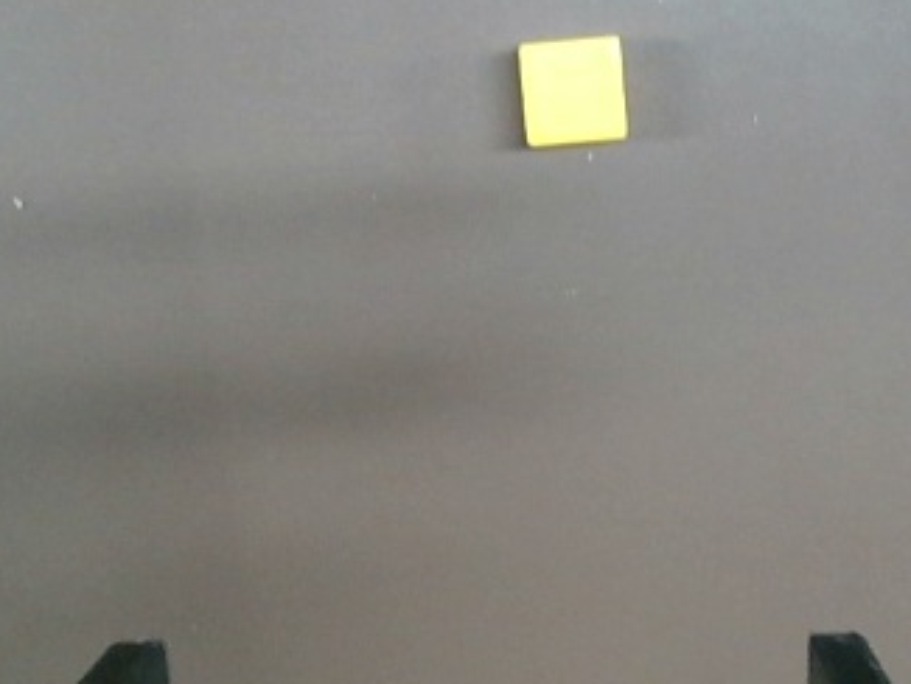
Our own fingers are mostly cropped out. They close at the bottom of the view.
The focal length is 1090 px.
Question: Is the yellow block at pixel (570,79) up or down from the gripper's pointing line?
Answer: Up.

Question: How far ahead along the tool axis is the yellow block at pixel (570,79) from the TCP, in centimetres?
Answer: 38.6cm.

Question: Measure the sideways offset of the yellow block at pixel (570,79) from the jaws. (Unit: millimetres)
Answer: Right 19mm.

